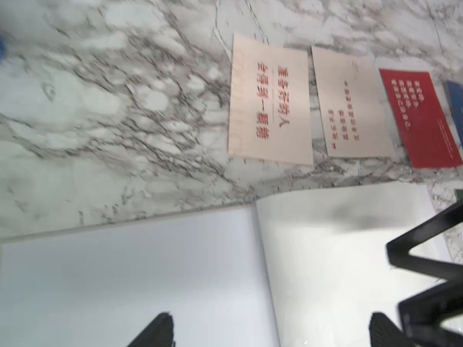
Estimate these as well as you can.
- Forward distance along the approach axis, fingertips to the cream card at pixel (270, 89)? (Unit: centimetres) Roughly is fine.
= 23
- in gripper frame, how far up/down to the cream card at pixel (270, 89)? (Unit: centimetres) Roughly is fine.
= 4 up
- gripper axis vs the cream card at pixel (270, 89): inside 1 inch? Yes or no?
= No.
